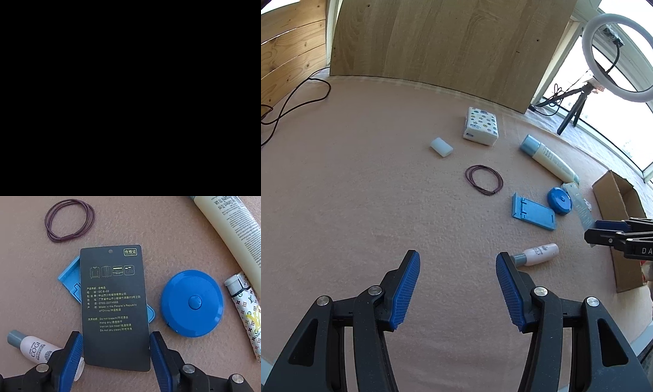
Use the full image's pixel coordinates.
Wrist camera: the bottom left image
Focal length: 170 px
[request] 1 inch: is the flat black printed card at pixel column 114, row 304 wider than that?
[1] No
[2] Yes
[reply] 2
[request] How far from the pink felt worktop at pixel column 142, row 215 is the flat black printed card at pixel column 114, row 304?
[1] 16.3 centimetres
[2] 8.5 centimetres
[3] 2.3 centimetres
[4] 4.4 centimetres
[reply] 2
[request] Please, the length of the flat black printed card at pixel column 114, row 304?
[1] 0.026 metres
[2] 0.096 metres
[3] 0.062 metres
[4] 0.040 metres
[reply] 2
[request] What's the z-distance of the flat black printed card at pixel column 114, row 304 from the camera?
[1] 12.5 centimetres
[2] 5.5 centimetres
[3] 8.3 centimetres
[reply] 1
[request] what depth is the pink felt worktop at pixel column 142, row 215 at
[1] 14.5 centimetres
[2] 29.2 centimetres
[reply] 1
